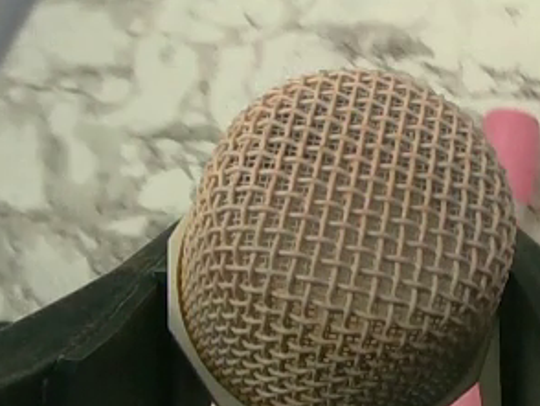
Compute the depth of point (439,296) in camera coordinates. approximately 103 millimeters
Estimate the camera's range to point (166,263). approximately 121 millimeters
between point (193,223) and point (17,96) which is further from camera point (17,96)
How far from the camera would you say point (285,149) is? approximately 110 millimeters
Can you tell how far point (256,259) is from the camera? approximately 104 millimeters
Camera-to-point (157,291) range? approximately 113 millimeters
